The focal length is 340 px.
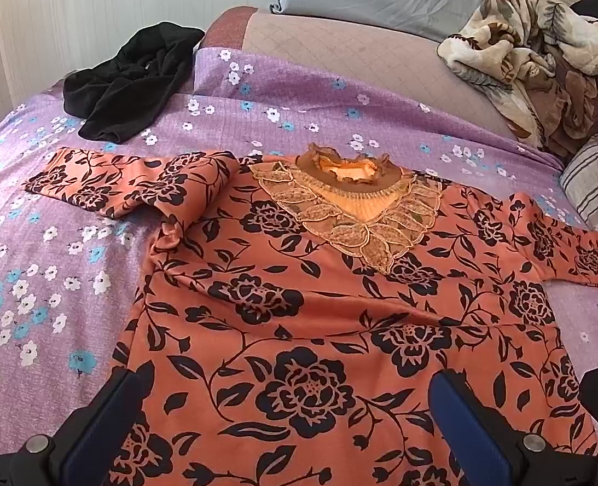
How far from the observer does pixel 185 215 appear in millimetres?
323

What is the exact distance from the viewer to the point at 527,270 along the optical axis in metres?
0.369

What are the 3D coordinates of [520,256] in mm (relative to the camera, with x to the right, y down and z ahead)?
(301, 11, 389)

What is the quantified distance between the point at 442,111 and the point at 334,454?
622mm

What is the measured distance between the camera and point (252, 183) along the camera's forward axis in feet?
1.475

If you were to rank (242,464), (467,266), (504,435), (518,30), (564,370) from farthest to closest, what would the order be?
(518,30), (467,266), (564,370), (242,464), (504,435)

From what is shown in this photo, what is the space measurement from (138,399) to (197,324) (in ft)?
0.586

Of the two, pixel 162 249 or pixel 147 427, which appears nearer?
pixel 147 427

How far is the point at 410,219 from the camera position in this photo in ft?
1.426

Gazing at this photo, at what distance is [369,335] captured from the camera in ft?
0.892

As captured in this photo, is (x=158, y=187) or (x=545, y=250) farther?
(x=545, y=250)

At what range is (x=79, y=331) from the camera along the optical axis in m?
0.257

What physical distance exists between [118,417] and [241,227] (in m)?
0.312

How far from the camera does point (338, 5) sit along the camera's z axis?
0.602 meters

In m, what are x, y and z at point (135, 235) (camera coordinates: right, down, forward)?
(-0.188, -0.012, 0.358)

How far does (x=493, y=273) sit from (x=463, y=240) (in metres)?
0.064

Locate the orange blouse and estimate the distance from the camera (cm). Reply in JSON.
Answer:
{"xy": [340, 336], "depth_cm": 27.3}

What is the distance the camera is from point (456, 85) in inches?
23.24
